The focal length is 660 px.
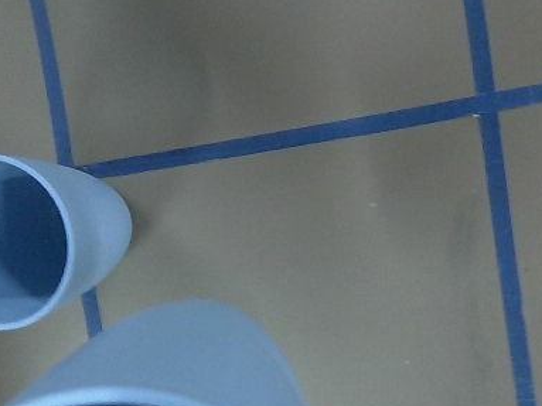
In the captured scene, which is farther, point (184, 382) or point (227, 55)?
point (227, 55)

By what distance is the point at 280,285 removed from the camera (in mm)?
373

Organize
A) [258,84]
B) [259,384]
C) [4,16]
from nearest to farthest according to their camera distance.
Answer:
[259,384] → [258,84] → [4,16]

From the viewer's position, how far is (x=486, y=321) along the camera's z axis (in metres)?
0.354

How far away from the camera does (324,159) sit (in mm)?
366

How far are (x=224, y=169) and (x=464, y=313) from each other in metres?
0.155

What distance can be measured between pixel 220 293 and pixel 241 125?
0.097m

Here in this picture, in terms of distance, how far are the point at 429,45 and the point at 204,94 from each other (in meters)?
0.125

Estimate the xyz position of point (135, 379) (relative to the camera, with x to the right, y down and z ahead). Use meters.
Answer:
(-0.029, 0.038, 0.138)

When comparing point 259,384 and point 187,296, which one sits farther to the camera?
point 187,296

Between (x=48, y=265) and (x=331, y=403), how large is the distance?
18.3 centimetres

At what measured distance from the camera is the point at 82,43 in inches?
15.24

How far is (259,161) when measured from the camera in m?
0.372

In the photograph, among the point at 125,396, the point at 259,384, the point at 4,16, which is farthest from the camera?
the point at 4,16

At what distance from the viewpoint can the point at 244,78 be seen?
1.219ft

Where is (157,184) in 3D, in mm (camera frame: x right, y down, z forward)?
(-66, -11, 383)

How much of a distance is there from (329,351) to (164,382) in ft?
0.800

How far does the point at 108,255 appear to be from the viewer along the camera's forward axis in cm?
33.3

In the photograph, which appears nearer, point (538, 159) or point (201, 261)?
point (538, 159)

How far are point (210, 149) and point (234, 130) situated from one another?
1.7 cm

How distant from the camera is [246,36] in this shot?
0.370 m

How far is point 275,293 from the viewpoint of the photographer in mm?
374

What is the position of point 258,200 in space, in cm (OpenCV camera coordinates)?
(-0.7, -0.2, 37.3)
